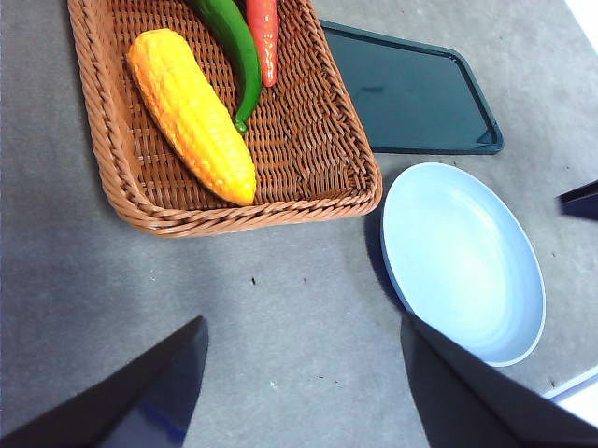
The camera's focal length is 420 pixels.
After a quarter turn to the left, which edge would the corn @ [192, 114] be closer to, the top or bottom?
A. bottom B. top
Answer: A
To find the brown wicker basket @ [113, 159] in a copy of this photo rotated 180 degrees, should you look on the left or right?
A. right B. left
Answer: A
